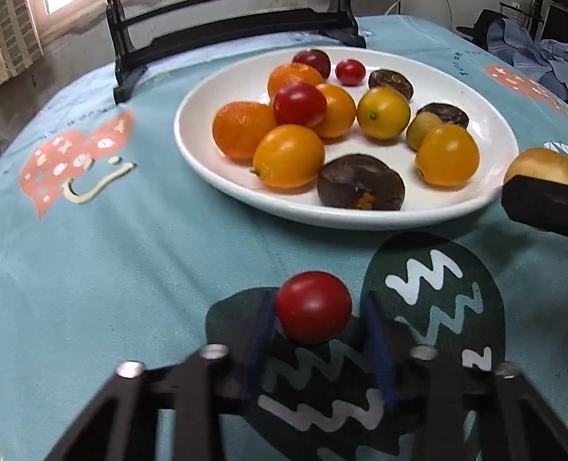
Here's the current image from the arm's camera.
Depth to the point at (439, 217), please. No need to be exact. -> It's 0.11 m away.
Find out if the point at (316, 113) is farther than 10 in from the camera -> nope
